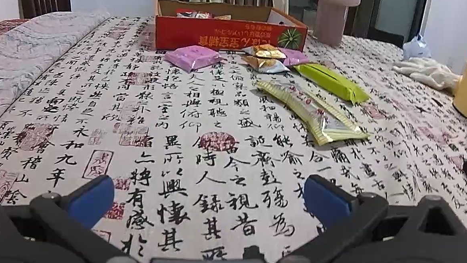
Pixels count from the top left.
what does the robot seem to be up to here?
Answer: picking up items from a table
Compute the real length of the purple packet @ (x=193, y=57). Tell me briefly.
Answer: 8.6 centimetres end to end.
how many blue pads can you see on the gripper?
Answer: there are two blue pads.
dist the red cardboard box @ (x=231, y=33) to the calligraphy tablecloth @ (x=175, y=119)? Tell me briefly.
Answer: I get 28.4 centimetres.
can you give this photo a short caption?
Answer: gripper over a table with scattered packets
